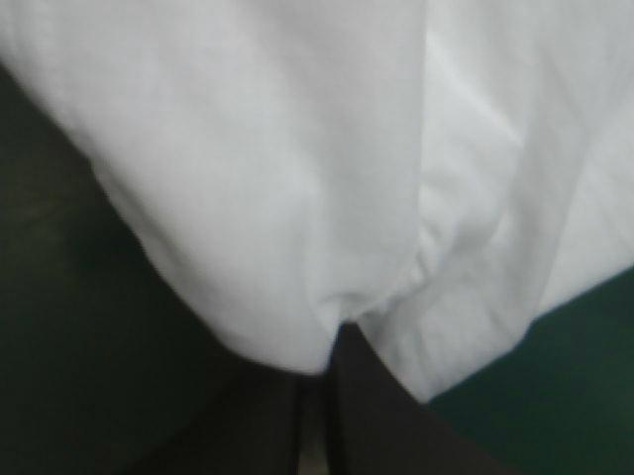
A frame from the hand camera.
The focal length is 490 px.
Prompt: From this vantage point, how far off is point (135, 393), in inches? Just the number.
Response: 5.0

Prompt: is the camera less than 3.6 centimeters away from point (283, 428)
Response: no

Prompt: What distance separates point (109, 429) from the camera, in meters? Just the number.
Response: 0.129

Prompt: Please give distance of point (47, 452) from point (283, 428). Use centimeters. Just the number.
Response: 9.4

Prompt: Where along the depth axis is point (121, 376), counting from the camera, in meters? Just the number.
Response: 0.125

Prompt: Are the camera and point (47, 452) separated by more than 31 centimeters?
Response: no

